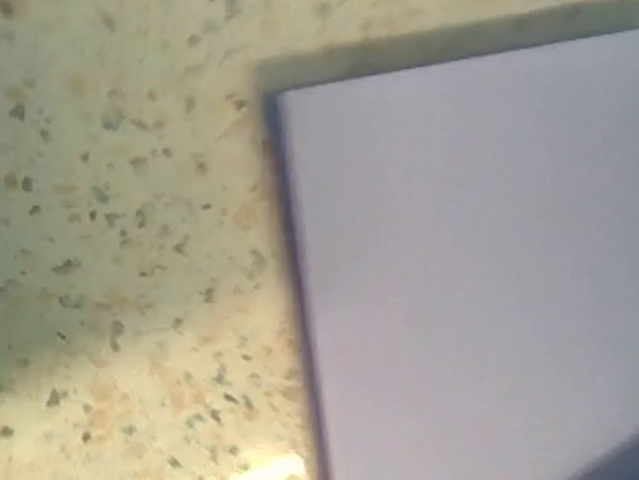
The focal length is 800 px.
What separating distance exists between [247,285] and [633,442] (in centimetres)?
11.7

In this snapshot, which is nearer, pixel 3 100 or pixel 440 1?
pixel 3 100

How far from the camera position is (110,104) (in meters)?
0.120

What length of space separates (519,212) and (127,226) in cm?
8.5

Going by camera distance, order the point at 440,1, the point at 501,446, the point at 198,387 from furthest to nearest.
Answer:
1. the point at 501,446
2. the point at 440,1
3. the point at 198,387

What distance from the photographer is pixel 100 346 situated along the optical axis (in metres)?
0.122

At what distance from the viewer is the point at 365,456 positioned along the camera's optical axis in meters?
0.154

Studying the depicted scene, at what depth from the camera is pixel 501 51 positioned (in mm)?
163

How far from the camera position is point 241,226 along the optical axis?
5.29 inches

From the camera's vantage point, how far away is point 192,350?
0.131 m

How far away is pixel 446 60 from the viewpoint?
0.509 feet

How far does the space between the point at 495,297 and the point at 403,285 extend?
0.024 meters

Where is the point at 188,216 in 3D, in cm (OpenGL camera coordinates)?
(-2.2, 0.4, -12.9)

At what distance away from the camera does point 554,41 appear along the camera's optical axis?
170mm

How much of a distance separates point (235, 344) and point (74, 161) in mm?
42

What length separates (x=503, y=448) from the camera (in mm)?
174

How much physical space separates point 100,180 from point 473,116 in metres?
0.076

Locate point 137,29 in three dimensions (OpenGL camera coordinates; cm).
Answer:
(-2.8, 3.2, -12.2)

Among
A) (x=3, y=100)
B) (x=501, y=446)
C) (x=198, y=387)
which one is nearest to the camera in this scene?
(x=3, y=100)

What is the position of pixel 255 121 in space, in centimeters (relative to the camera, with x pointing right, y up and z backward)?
(-1.1, 2.0, -13.4)

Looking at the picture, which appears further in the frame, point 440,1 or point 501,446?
point 501,446

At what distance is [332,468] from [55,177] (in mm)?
75

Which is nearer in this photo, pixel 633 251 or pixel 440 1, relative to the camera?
pixel 440 1
